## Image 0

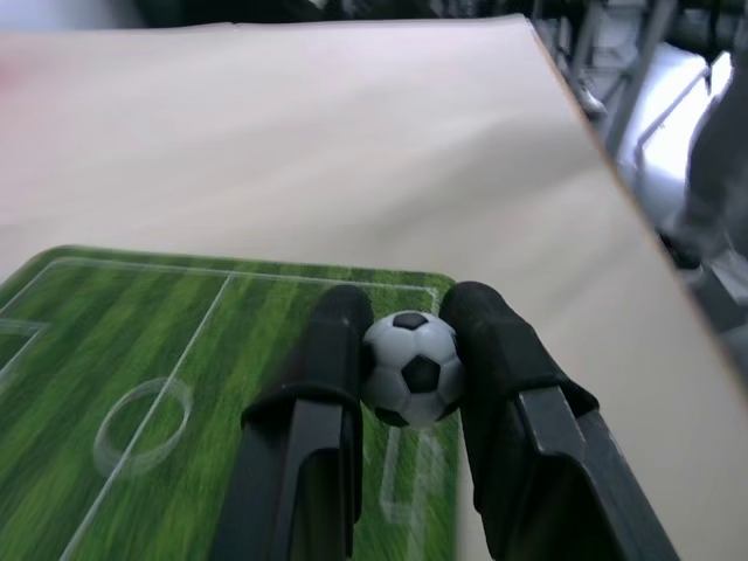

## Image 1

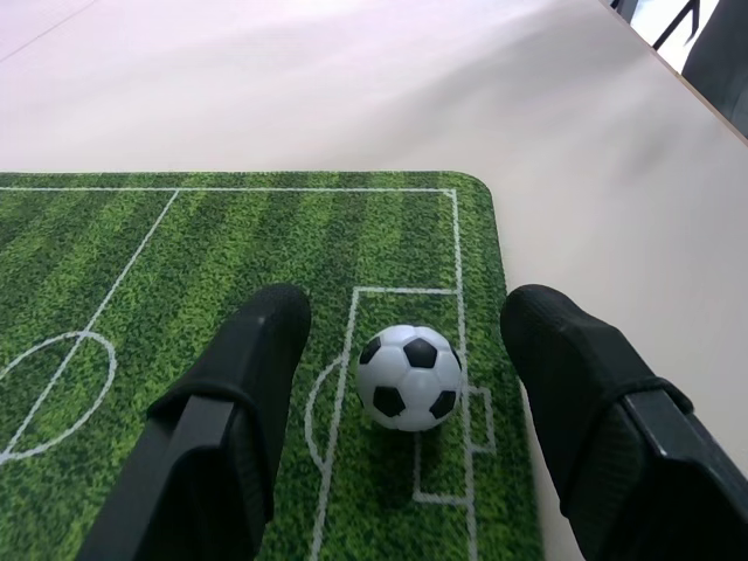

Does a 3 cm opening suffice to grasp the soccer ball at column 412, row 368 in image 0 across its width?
yep

